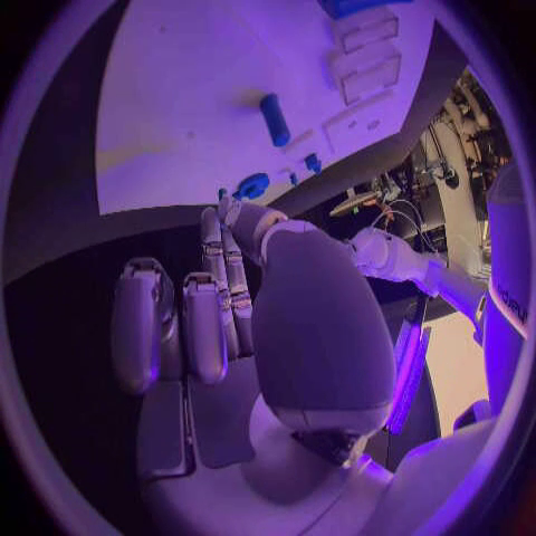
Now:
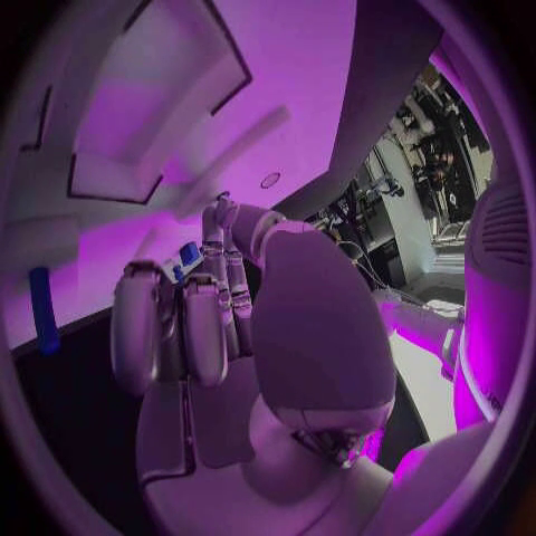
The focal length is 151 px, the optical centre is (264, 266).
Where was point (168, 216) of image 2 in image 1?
[322, 124]
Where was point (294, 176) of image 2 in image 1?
[380, 129]
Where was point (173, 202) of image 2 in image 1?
[330, 116]
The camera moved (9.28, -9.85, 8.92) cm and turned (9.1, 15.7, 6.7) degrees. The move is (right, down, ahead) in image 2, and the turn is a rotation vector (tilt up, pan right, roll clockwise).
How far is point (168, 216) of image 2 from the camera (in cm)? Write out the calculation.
In image 1: (322, 124)
Lens distortion: too large to triangulate
Depth by eye ~ 10.8 cm
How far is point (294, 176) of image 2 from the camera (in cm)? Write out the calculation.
In image 1: (380, 129)
Lens distortion: too large to triangulate
Depth by eye ~ 17.9 cm
